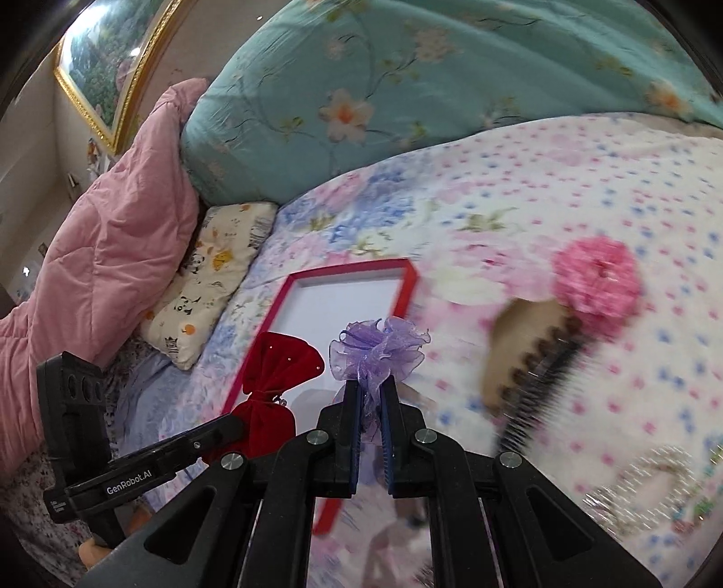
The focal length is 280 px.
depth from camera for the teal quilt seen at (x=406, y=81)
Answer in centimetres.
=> Roughly 31.0 centimetres.
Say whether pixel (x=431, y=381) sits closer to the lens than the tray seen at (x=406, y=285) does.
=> yes
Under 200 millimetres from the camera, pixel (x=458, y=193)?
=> no
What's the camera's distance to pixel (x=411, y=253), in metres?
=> It's about 0.335 metres away.
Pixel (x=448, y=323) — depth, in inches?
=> 9.9 inches from the camera.
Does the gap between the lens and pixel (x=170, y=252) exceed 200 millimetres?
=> yes
